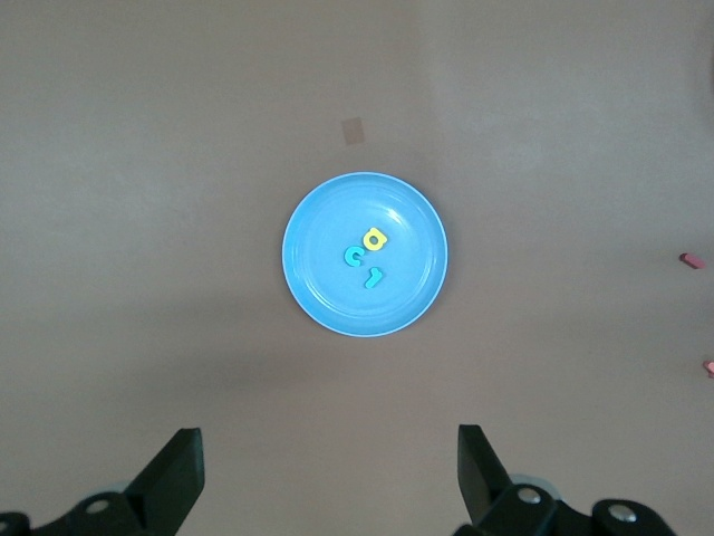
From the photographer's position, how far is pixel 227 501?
593 mm

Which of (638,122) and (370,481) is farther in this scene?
(370,481)

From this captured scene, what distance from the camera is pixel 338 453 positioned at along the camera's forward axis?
1.899 feet

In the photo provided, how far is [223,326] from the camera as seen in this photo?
559 mm

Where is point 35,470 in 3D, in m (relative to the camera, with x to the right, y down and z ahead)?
(-0.449, 0.273, 0.593)

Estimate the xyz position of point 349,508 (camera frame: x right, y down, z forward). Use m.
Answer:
(-0.015, 0.323, 0.590)

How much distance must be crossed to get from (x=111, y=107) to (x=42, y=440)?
454 millimetres

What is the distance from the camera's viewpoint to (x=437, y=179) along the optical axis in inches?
20.74

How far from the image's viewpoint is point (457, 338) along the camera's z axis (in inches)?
21.78

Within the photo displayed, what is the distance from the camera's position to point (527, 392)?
561 mm

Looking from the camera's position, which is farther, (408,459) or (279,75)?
(408,459)

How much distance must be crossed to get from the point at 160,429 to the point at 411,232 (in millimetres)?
425

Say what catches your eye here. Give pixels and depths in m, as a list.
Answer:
- blue plate (325, 241): 0.534 m

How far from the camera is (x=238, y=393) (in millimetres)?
571

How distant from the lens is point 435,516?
58.9 centimetres

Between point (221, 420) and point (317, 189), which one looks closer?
point (317, 189)

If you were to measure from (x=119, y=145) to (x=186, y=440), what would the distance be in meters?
0.507

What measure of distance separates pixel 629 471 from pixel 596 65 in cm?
52.1
